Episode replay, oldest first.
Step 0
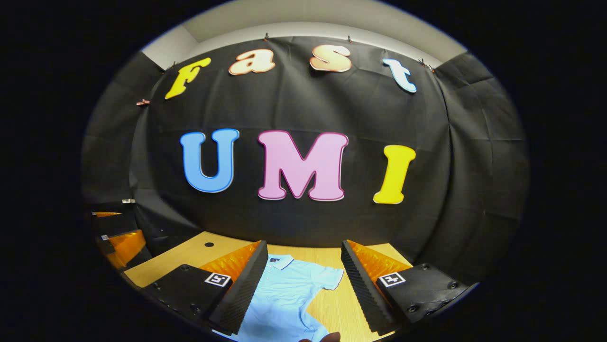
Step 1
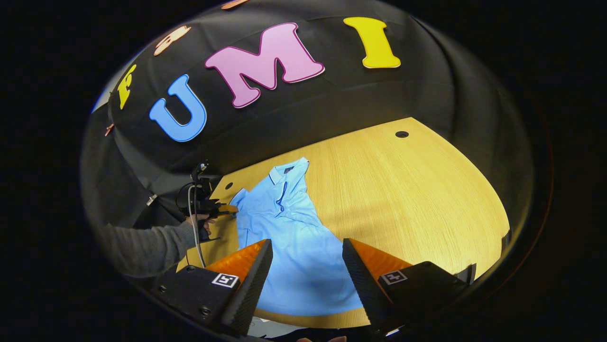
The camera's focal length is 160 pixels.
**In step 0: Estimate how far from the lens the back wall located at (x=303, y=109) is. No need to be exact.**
560mm

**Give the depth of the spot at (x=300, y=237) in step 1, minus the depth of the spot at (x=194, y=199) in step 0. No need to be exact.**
-282mm

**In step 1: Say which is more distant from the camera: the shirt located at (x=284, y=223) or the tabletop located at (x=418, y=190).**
the shirt

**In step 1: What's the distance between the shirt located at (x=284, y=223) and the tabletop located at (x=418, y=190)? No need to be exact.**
358mm

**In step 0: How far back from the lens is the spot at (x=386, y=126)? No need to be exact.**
577mm

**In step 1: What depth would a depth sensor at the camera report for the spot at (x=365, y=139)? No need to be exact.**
543mm

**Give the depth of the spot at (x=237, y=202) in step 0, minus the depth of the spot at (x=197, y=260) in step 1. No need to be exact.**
258mm

